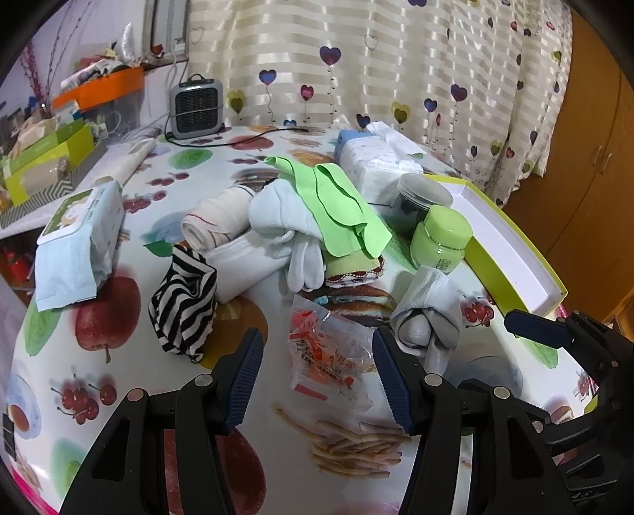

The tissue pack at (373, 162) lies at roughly 26.9 cm from the camera.
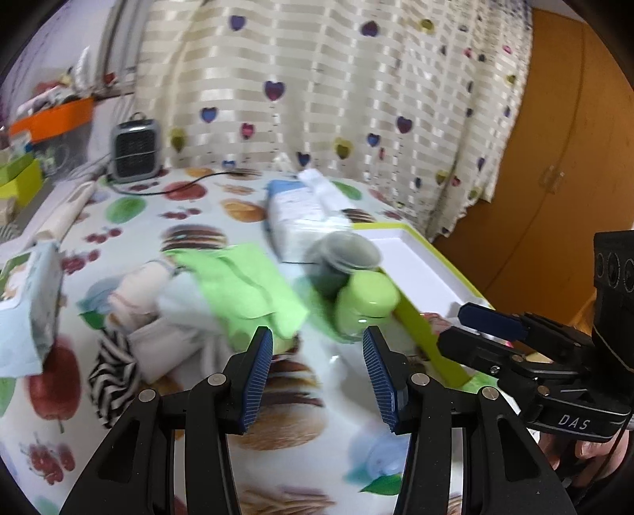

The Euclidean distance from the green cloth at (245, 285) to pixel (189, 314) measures 4.3 cm.
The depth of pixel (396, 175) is 84.7 cm.
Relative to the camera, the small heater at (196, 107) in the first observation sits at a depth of 38.2 cm.
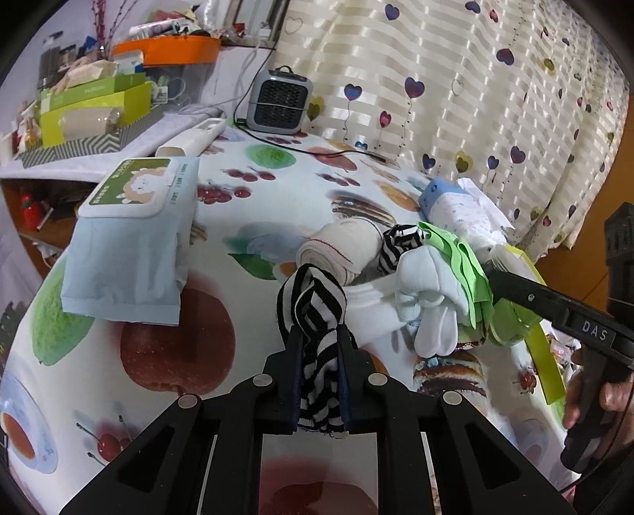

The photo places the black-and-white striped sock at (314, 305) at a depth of 11.8 cm.
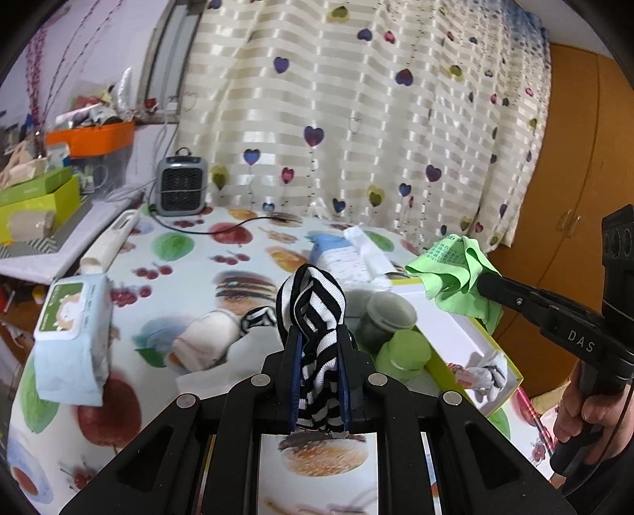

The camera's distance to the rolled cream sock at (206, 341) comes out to 21.2 cm.
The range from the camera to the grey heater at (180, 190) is 44.2 cm.
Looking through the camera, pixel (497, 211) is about 80.6 cm away.
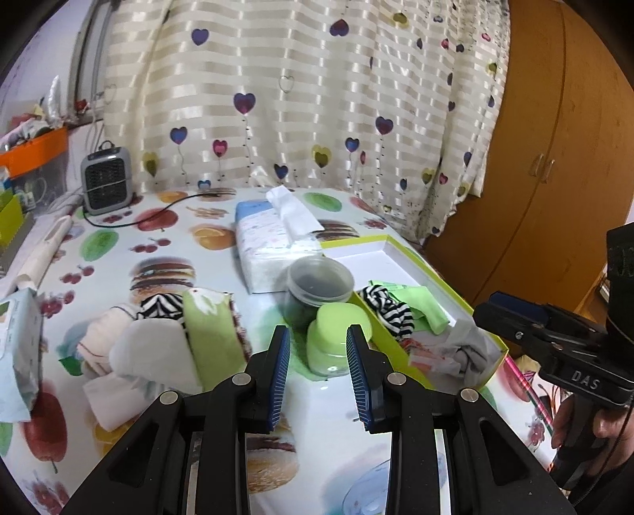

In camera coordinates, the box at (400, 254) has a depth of 39.9 cm.
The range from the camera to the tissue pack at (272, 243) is 26.4 cm.
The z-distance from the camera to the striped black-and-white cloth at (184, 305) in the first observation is 13.3 cm.
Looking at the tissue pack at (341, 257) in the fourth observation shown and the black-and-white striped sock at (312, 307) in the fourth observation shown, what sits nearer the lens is the black-and-white striped sock.
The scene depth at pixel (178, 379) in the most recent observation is 13.5 cm.
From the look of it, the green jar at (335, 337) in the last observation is 19.1 cm from the camera.
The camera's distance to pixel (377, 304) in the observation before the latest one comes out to 30.3 cm.
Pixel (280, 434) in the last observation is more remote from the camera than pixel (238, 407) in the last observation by 10.3 cm.
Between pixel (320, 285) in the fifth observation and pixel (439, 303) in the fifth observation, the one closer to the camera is pixel (320, 285) in the fifth observation.
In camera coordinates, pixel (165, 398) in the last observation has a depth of 6.1 cm.
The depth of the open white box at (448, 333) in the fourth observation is 37.6 cm.
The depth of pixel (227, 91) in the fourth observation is 48.1 cm.
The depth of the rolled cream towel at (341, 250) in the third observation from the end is 17.4 cm.
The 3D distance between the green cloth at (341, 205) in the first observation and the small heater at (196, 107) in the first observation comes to 45.5 cm.
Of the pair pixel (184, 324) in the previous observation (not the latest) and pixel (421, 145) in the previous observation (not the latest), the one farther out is pixel (421, 145) in the previous observation (not the latest).
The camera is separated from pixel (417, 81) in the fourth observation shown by 52.5 cm.
